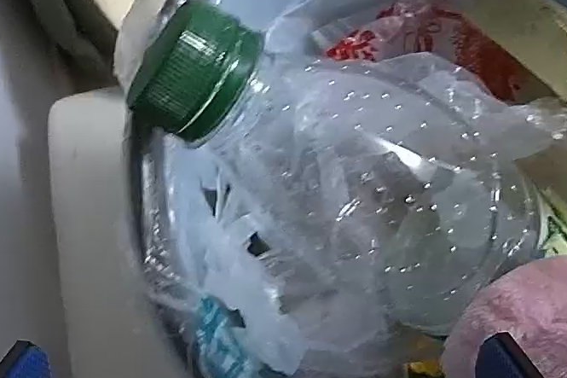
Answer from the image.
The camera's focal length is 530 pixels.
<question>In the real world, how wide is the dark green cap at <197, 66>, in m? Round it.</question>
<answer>Approximately 0.02 metres.</answer>
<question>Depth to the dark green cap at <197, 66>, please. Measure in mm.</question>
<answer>Roughly 106 millimetres from the viewpoint.</answer>
